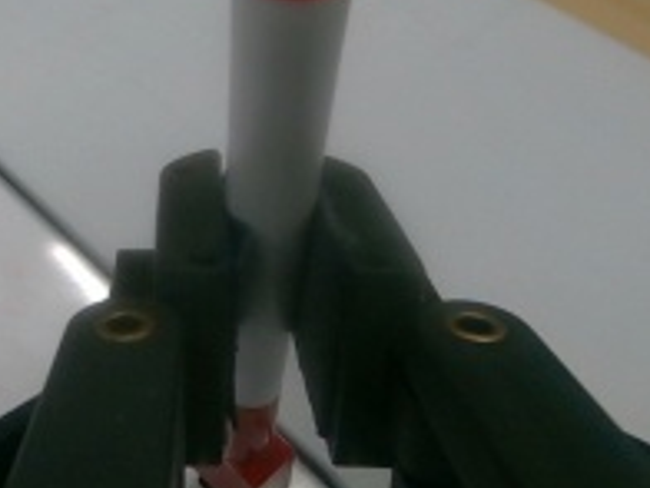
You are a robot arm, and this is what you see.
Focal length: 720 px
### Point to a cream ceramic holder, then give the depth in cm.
Not visible

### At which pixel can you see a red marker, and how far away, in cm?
(283, 131), 8 centimeters

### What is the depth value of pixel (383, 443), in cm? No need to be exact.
9

